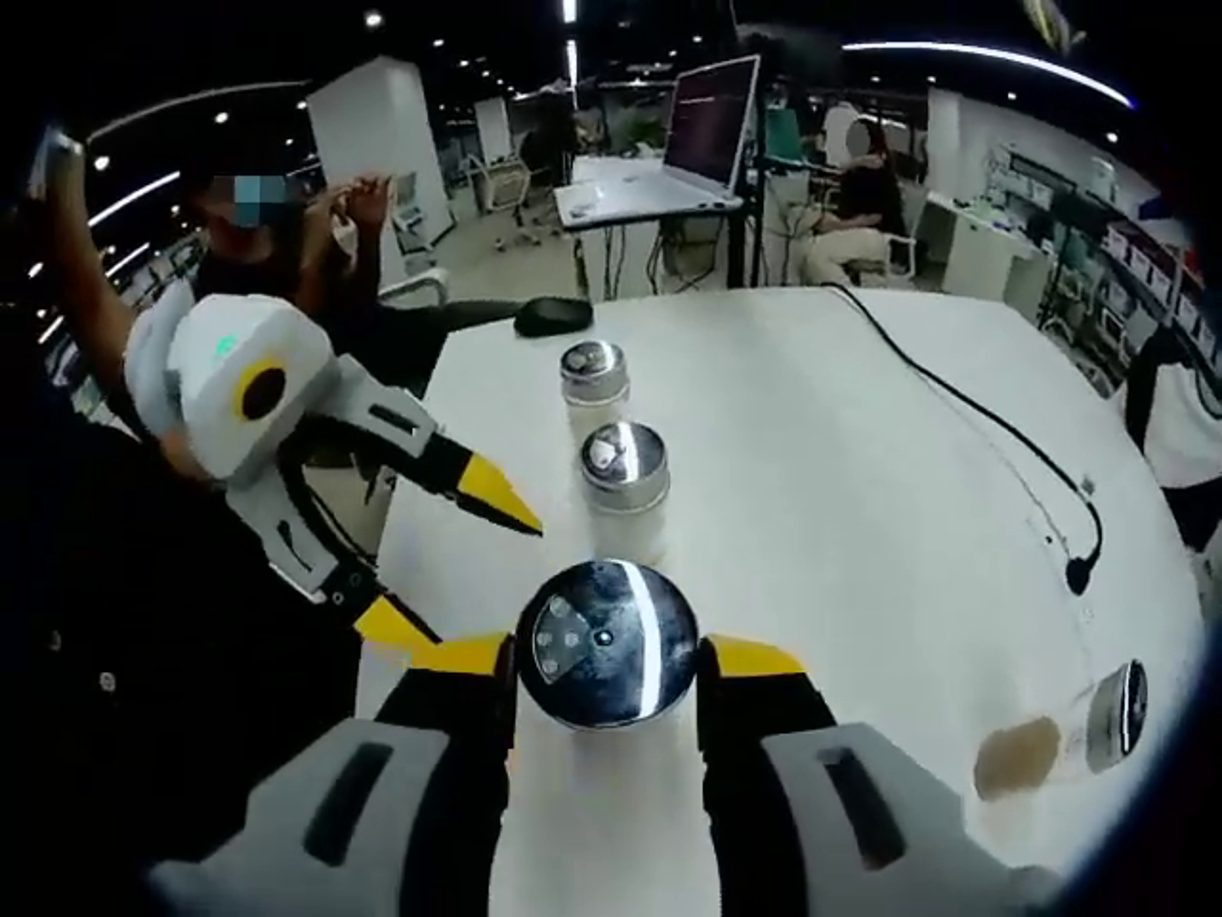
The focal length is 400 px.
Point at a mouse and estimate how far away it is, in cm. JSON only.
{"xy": [545, 316], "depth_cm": 46.7}
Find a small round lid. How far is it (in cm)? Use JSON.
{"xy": [608, 635], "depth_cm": 11.1}
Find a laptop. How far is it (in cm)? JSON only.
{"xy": [694, 180], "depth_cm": 56.4}
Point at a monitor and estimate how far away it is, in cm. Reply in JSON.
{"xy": [718, 138], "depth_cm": 45.7}
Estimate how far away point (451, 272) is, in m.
3.088
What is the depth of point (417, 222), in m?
3.261
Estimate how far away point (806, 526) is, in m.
0.258
